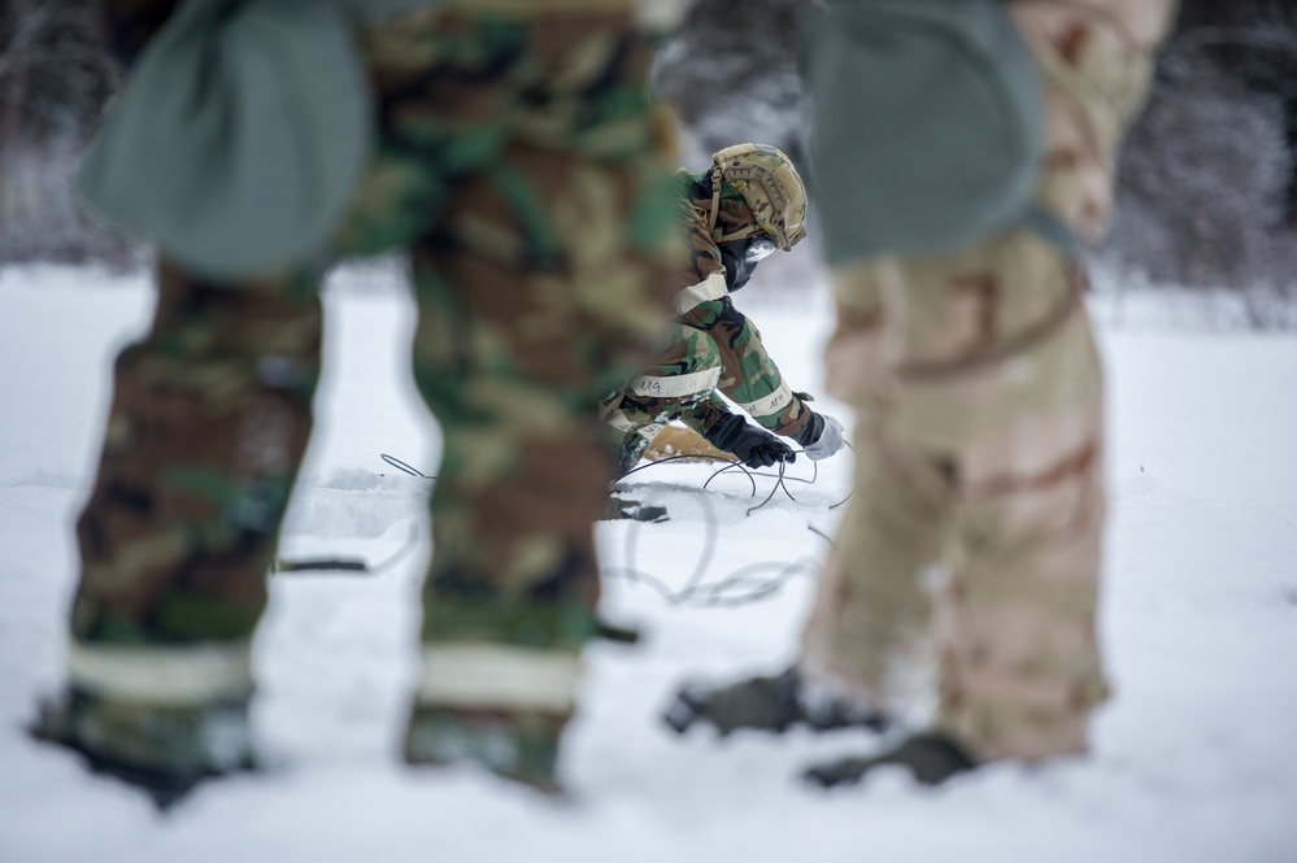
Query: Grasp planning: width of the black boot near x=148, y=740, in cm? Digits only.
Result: 10
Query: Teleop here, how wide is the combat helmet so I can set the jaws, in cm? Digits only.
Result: 26
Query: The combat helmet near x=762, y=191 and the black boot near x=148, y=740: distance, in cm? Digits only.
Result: 203
